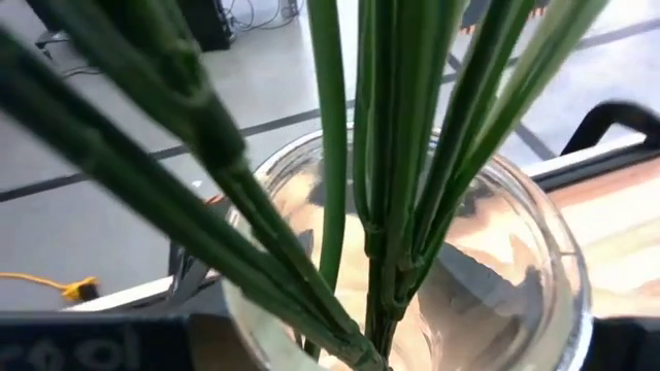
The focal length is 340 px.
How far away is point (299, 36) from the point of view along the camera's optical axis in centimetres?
259.9

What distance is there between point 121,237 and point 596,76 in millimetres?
2728

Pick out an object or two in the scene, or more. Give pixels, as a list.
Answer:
- clear glass vase (565, 276)

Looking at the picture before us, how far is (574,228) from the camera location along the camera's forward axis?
37.8 cm

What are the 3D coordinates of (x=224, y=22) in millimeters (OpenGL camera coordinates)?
(-750, 1159, -2312)

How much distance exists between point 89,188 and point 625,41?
3367mm

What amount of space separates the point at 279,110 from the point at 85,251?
47.52 inches

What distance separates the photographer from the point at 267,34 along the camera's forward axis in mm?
2662

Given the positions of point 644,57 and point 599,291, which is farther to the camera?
point 644,57

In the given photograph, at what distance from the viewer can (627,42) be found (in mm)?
2165

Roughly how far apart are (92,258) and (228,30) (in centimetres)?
175.8

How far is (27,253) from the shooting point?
58.83 inches

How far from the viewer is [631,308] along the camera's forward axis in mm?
316

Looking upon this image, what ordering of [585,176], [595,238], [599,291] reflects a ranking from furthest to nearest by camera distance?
[585,176] → [595,238] → [599,291]

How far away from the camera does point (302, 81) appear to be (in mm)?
2178

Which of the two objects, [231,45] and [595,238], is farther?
[231,45]

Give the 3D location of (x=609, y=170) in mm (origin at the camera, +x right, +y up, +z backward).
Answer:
(349, 22, -415)

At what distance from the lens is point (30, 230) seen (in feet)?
5.17
